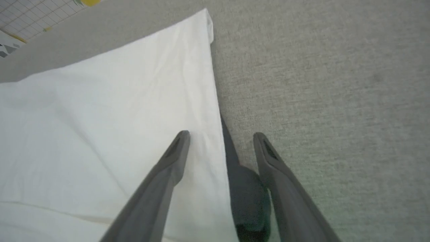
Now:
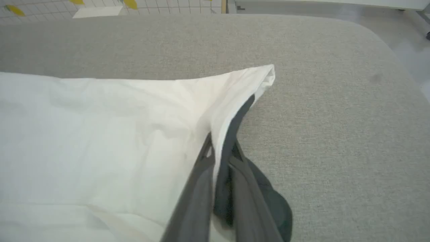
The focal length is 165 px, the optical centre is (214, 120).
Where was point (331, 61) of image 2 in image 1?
out of view
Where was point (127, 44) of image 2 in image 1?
[126, 10]
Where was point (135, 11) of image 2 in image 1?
out of view
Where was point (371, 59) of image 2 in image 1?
out of view
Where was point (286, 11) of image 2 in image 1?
out of view
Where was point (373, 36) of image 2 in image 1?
out of view
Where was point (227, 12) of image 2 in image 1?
out of view
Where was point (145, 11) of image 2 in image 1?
out of view
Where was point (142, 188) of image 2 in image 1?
hidden
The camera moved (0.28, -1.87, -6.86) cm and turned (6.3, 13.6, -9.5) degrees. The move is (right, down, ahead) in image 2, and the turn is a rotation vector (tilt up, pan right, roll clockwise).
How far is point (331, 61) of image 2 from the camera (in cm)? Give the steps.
Same point in image 1: out of view, so can't triangulate
Depth by eye ≈ 23.9 cm
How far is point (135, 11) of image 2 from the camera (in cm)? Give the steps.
Same point in image 1: out of view, so can't triangulate
Depth by eye ≈ 76.5 cm
